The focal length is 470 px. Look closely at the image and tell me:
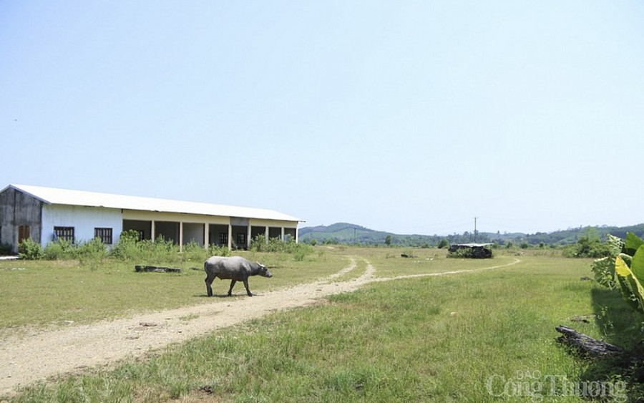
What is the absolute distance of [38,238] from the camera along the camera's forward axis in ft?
101

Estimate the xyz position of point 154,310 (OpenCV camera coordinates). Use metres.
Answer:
(-4.42, 2.88, 12.52)

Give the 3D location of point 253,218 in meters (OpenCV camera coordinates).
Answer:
(-7.22, 1.82, 50.03)

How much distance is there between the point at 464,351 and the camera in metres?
7.79

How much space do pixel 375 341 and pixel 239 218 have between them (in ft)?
135

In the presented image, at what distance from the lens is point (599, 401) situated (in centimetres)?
555

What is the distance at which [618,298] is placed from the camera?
541 inches

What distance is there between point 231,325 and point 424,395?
5.49 m

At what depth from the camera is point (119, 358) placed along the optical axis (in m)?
7.70

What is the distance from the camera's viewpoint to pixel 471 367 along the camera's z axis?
6895mm

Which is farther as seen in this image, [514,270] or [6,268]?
[514,270]

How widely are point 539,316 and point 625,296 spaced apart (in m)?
4.35

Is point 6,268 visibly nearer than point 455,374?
No

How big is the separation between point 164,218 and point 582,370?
124ft

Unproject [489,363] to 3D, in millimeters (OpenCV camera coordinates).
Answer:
(2488, 2419, 7047)

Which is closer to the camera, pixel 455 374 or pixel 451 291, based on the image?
pixel 455 374

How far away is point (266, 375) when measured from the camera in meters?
6.89

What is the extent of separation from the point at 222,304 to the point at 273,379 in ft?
24.6

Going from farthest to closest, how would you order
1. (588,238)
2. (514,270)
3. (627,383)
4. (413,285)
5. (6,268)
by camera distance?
1. (588,238)
2. (514,270)
3. (6,268)
4. (413,285)
5. (627,383)

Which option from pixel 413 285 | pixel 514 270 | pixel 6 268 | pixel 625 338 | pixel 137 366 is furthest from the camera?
pixel 514 270

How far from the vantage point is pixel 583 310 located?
1209 centimetres

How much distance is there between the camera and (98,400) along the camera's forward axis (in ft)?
18.8

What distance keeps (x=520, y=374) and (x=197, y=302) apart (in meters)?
10.0
